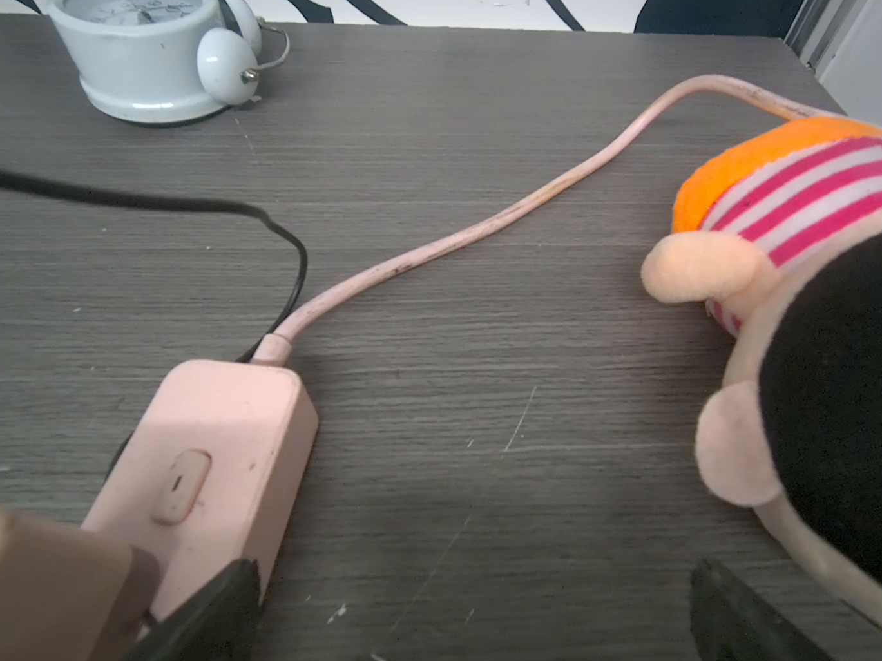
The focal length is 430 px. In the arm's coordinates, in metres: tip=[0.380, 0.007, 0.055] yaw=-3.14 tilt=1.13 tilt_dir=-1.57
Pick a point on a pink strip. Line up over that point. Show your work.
Pink strip: pixel (212, 451)
Going straight down, the gripper lands at: (490, 609)
Gap right in the image ≈ -0.082 m
Gap up in the image ≈ 0.032 m
Image right, in the arm's axes = (cos(yaw), sin(yaw)) = (cos(-3.14), sin(-3.14)) = (-1.000, -0.002)
Image up, in the arm's axes = (-sin(yaw), cos(yaw)) = (0.002, -1.000)
Move = gap right × image right + gap up × image up = -0.082 × (-1.000, -0.002) + 0.032 × (0.002, -1.000) = (0.082, -0.032) m
Target = tip + move = (0.380, 0.007) + (0.082, -0.032) = (0.462, -0.025) m
Length of the move = √(0.082² + (-0.032)²) = 0.088 m
Lined up already (within 0.02 m)? 0.088 ≥ 0.02, so no
